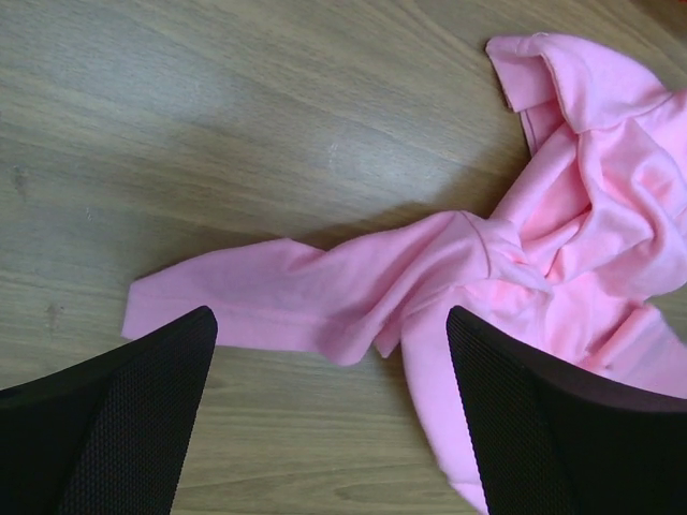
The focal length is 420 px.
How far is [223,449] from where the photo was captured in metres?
0.23

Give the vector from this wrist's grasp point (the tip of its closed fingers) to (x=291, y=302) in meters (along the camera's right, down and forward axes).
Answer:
(-0.022, 0.001, 0.066)

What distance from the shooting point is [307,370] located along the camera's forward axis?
0.770 ft

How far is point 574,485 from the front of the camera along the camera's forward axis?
6.6cm

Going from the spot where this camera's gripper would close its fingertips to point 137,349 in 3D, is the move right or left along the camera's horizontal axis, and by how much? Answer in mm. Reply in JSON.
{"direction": "left", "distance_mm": 45}

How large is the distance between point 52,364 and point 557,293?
28.1cm

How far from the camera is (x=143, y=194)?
0.601ft

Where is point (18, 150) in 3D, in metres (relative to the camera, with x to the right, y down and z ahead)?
(-0.129, -0.044, 0.164)

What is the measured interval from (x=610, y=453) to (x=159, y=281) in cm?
18.3

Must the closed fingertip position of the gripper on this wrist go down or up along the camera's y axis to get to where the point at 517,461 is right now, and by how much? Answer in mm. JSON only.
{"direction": "down", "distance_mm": 24}

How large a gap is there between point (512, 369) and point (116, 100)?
17.7 cm

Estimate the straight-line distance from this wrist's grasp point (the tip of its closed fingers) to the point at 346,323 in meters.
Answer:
0.07

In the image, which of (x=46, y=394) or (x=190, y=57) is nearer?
(x=46, y=394)

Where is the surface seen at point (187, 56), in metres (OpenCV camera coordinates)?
(-0.067, -0.087, 0.175)

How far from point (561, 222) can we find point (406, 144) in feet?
0.31

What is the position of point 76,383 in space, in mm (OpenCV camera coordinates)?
(-53, 24, 81)

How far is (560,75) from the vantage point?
20.6 centimetres

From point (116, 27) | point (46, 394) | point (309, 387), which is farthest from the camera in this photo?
point (309, 387)

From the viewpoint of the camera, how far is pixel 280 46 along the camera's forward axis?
0.19 metres

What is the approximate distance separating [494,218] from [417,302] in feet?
0.21

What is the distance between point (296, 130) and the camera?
0.651 ft

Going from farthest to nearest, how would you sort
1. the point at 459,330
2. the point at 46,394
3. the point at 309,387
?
the point at 309,387, the point at 459,330, the point at 46,394

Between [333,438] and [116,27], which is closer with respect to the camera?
[116,27]

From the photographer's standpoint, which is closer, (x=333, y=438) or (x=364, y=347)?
(x=364, y=347)

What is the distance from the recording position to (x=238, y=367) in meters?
0.22

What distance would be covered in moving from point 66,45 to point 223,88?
0.06m

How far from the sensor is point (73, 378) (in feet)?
0.28
